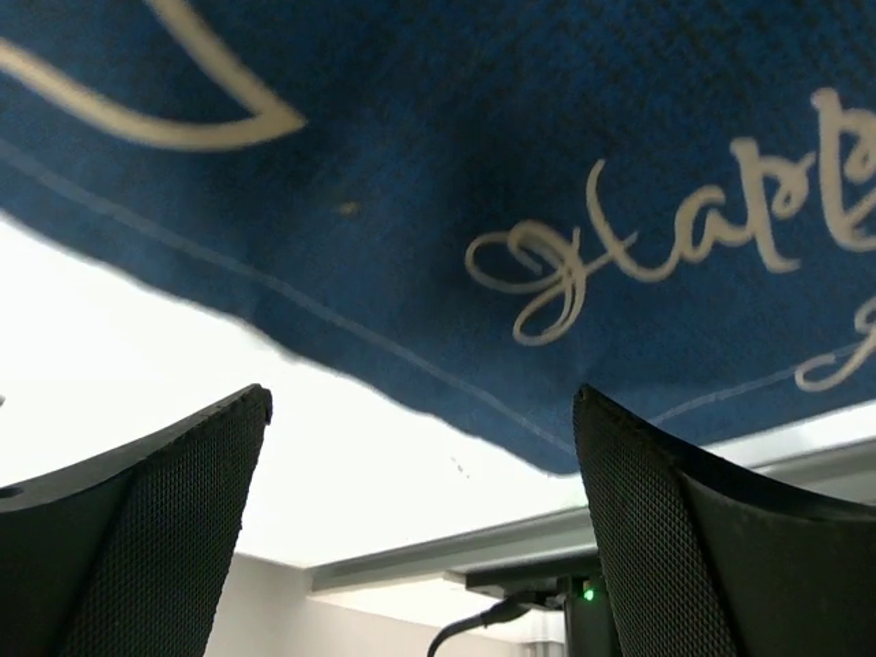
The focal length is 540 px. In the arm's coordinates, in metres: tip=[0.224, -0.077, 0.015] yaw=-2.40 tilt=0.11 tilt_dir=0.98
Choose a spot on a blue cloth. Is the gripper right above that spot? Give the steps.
Blue cloth: pixel (487, 205)
Where the gripper would land: (418, 377)
Error right in the image ≈ 0.015 m
Error up in the image ≈ 0.064 m
Image right, in the arm's axes = (cos(yaw), sin(yaw)) = (cos(-2.40), sin(-2.40)) = (-0.737, -0.675)
Image up, in the arm's axes = (-sin(yaw), cos(yaw)) = (0.675, -0.737)
Move = error right × image right + error up × image up = 0.015 × (-0.737, -0.675) + 0.064 × (0.675, -0.737) = (0.032, -0.057) m
Target = tip + move = (0.224, -0.077) + (0.032, -0.057) = (0.256, -0.134) m
Distance to move = √(0.032² + (-0.057)²) = 0.065 m
Lined up (within 0.02 m)? 0.065 ≥ 0.02, so no
